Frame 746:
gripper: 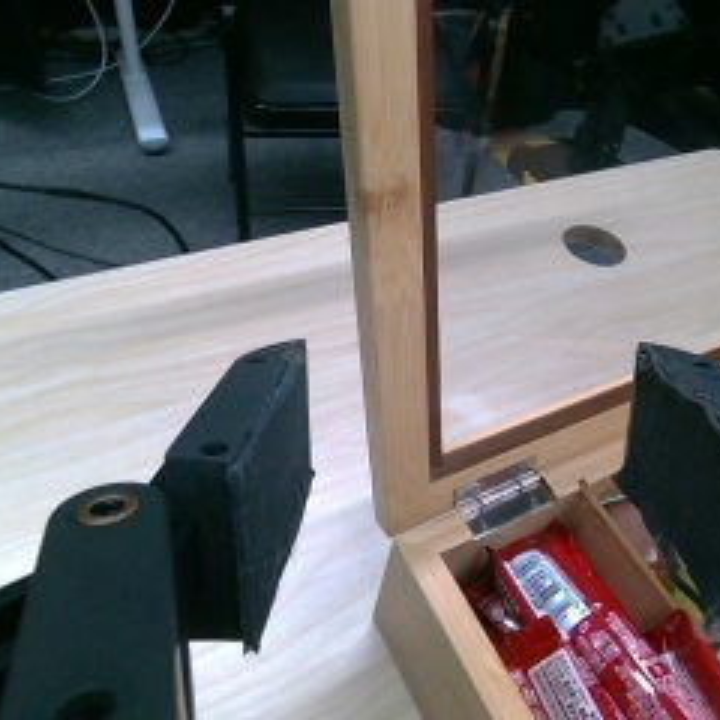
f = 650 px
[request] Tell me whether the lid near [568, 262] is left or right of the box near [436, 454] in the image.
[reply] right
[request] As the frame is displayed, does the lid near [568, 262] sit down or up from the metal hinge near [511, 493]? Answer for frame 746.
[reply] up
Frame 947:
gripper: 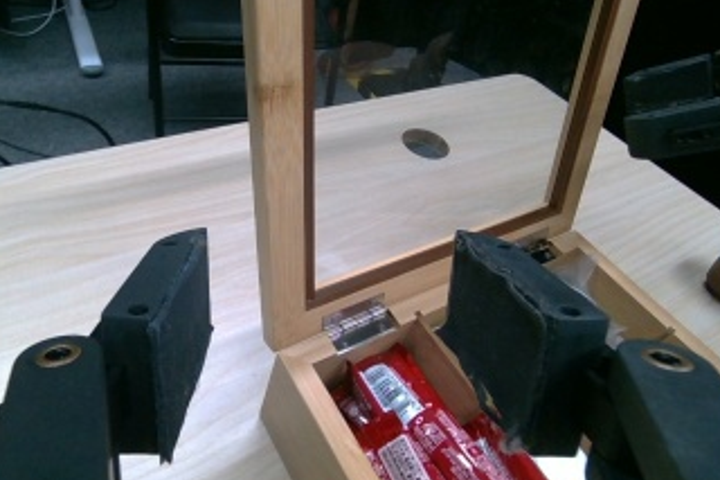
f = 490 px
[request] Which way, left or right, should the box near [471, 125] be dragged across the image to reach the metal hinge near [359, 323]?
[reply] left
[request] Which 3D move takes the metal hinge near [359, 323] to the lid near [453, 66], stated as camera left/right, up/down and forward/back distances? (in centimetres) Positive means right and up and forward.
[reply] [4.1, 12.3, -2.2]
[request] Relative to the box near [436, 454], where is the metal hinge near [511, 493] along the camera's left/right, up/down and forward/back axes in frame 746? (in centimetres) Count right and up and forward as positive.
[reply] [2.9, -1.8, 1.9]
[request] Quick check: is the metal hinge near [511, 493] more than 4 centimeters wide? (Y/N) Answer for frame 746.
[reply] N
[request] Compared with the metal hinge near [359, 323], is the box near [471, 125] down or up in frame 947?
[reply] up
